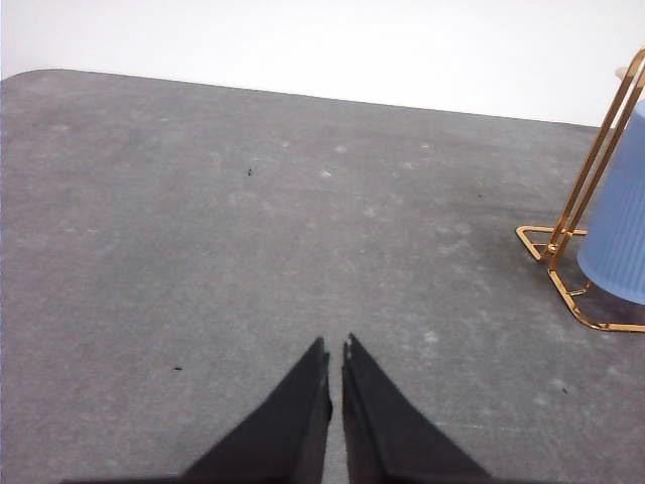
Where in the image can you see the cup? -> (620,237)
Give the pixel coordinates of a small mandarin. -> small mandarin not found
